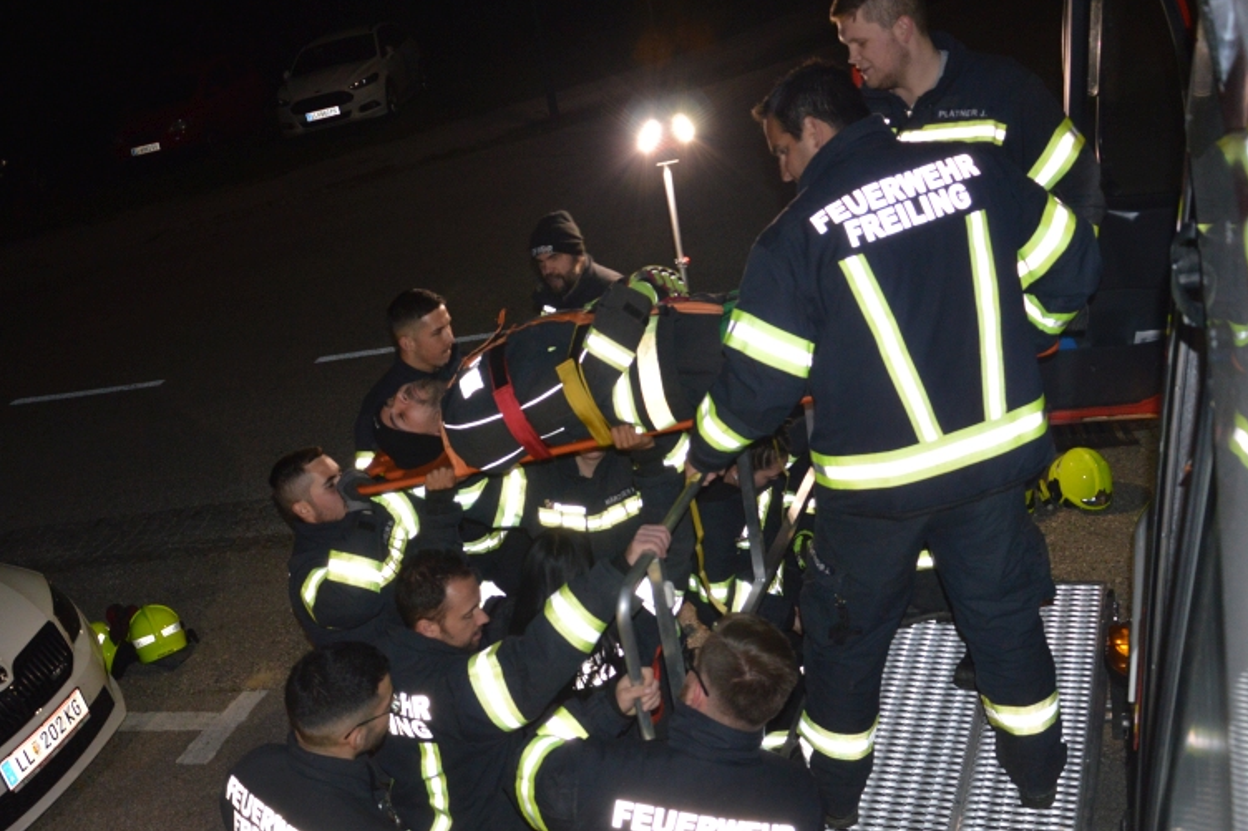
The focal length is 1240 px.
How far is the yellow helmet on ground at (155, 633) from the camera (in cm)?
621.5
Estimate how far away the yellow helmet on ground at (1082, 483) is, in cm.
557.8
